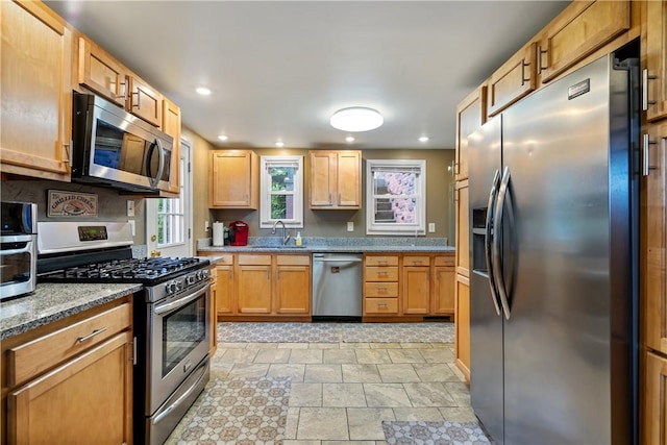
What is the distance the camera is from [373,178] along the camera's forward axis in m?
4.45

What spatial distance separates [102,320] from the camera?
1310 mm

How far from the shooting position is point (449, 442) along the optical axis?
1.71 meters

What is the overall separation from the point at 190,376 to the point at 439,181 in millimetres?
3793

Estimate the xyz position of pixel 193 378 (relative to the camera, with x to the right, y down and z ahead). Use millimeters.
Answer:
(-907, 1011, 2006)

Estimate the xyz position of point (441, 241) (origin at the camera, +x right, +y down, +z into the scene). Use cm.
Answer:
(153, 27, 439)

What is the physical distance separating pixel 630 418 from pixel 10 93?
2553 millimetres

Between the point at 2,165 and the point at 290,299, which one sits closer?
the point at 2,165

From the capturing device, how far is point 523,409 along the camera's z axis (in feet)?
4.61

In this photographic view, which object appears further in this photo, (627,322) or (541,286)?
(541,286)

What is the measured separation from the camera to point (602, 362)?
3.37 feet

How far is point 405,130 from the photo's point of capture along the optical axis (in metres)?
3.57

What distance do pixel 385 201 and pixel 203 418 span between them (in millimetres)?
3353

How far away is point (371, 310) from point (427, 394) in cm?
157

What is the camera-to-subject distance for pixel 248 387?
227 centimetres

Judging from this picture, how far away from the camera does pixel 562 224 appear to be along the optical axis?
1.18 meters

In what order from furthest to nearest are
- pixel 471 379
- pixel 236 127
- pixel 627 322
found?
pixel 236 127 > pixel 471 379 > pixel 627 322

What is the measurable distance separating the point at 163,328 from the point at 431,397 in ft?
5.87

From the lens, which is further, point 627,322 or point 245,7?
point 245,7

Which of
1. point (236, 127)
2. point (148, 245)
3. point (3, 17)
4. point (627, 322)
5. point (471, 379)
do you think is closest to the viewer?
point (627, 322)

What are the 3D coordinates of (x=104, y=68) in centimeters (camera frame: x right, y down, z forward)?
(-128, -86, 174)

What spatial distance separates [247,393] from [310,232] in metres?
2.47

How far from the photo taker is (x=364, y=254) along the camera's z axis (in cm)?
376
